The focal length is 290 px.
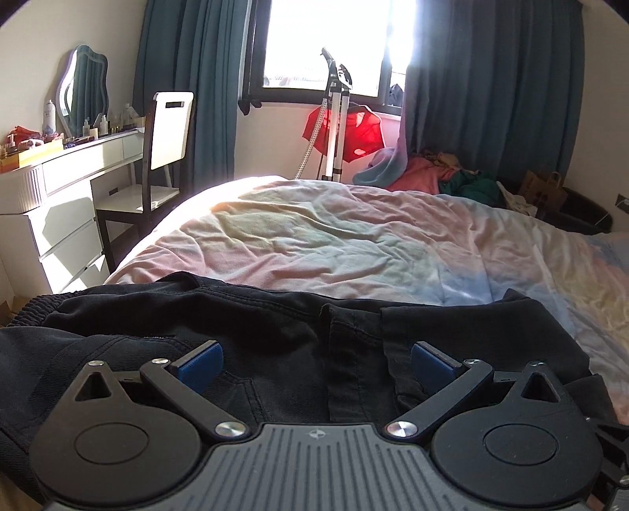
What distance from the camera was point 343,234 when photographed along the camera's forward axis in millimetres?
545

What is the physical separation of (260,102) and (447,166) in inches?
47.04

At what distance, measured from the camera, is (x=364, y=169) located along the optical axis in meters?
1.484

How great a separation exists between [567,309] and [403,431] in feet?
1.834

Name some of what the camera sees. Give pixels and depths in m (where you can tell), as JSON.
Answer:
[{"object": "white dressing table", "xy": [59, 189]}, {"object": "bed", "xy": [333, 243], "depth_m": 0.517}, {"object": "red garment", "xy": [362, 136], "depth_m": 1.335}]

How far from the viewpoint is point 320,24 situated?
1.403m

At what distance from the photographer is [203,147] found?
1617mm

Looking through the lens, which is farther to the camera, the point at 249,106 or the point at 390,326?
the point at 249,106

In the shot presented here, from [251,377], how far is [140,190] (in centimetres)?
157.3

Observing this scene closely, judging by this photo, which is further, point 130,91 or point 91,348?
point 130,91

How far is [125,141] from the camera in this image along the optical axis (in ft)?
3.509

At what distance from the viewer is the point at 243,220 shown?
514 mm

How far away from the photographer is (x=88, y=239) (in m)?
0.949

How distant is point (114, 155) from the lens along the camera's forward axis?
3.351ft

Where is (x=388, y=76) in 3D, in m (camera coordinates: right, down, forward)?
(0.457, -1.277, 1.543)

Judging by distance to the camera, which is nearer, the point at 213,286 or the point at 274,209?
the point at 213,286

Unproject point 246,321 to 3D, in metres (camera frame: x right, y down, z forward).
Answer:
(-0.069, 0.046, 0.273)

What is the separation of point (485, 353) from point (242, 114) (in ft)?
5.996
